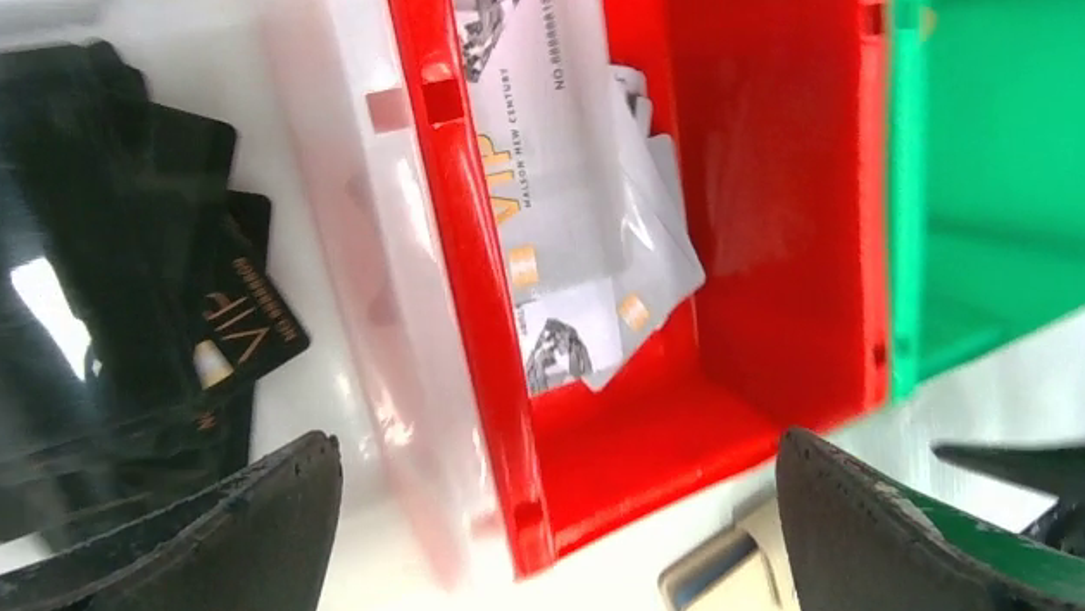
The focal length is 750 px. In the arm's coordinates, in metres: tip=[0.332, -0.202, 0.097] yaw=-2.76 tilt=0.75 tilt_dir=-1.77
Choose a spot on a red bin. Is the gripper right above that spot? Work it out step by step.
Red bin: at (790, 190)
Where the gripper would land: (527, 418)
Error right in the picture: about 0.094 m
Error up in the picture: about 0.043 m
Picture right, in the arm's axes = (cos(yaw), sin(yaw)) = (cos(-2.76), sin(-2.76)) = (-0.928, -0.372)
Picture up, in the arm's axes = (-sin(yaw), cos(yaw)) = (0.372, -0.928)
Move = error right * picture right + error up * picture up = 0.094 * (-0.928, -0.372) + 0.043 * (0.372, -0.928) = (-0.071, -0.075) m
Target = tip + move = (0.332, -0.202) + (-0.071, -0.075) = (0.261, -0.277) m
Length of the move = sqrt((-0.071)^2 + (-0.075)^2) = 0.103 m
Lined up (within 0.02 m)? 0.103 >= 0.02, so no
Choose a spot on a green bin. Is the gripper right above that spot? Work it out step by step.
Green bin: at (1013, 102)
Where the gripper would land: (527, 418)
Error right in the picture: about 0.209 m
Error up in the picture: about 0.069 m
Picture right, in the arm's axes = (cos(yaw), sin(yaw)) = (cos(-2.76), sin(-2.76)) = (-0.928, -0.372)
Picture up, in the arm's axes = (-sin(yaw), cos(yaw)) = (0.372, -0.928)
Move = error right * picture right + error up * picture up = 0.209 * (-0.928, -0.372) + 0.069 * (0.372, -0.928) = (-0.168, -0.142) m
Target = tip + move = (0.332, -0.202) + (-0.168, -0.142) = (0.164, -0.344) m
Length of the move = sqrt((-0.168)^2 + (-0.142)^2) = 0.220 m
Lined up (within 0.02 m)? 0.220 >= 0.02, so no
